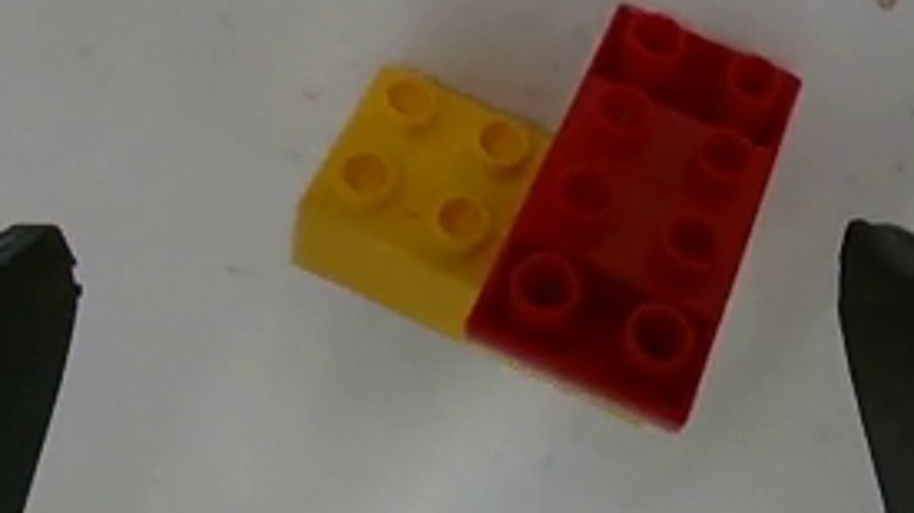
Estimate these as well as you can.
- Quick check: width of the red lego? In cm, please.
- about 3.0 cm
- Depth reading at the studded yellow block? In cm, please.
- about 20.0 cm
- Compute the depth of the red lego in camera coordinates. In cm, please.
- about 17.8 cm
